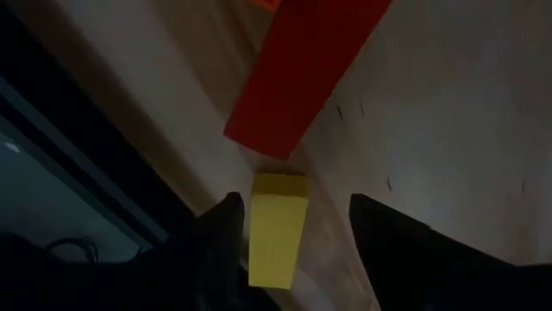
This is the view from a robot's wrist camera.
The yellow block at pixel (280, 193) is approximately 23 millimetres in width.
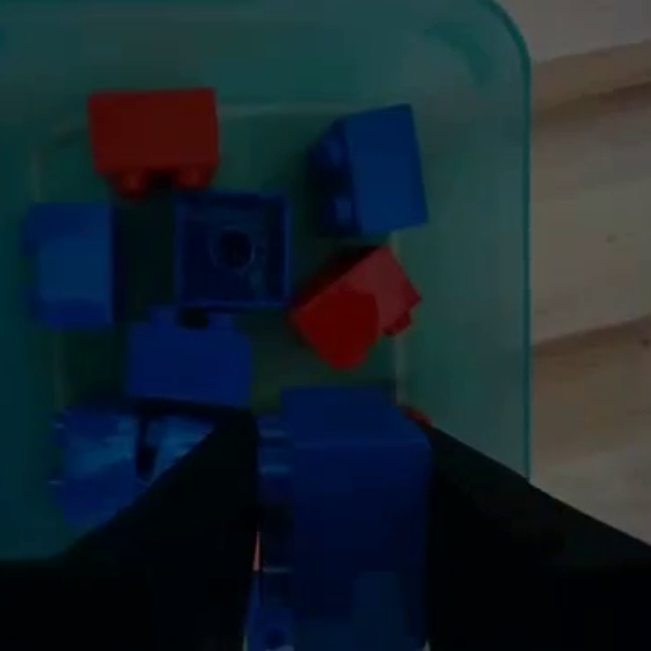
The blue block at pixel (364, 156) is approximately 32 millimetres in width.
